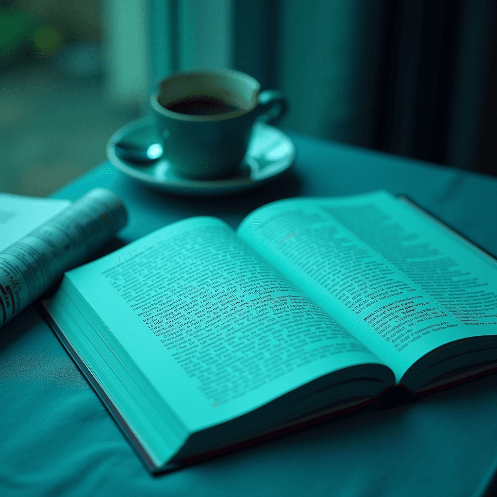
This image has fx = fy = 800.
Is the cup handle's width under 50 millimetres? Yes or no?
Yes
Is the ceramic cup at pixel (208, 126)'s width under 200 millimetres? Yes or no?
Yes
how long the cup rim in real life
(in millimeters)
Approx. 85 millimetres
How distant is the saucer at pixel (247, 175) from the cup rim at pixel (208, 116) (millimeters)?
Approx. 66 millimetres
